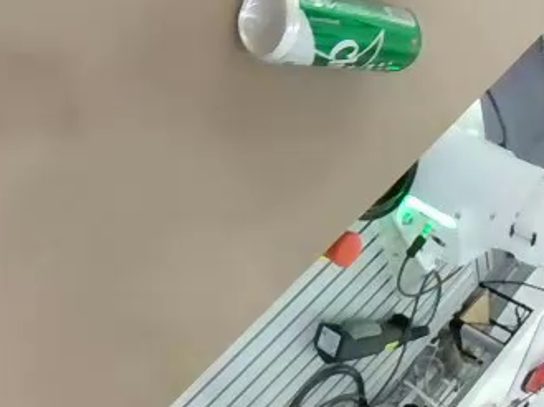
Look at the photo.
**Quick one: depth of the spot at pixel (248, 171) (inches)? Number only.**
17.0

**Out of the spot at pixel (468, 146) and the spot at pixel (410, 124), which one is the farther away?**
spot at pixel (468, 146)

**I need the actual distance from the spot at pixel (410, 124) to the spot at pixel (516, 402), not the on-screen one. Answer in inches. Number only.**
31.3

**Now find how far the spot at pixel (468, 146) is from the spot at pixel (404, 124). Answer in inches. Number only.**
8.9

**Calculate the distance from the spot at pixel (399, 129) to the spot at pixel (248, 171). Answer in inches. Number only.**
6.7

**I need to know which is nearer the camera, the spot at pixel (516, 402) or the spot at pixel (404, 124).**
spot at pixel (404, 124)

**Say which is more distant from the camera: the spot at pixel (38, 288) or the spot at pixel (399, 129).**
spot at pixel (399, 129)

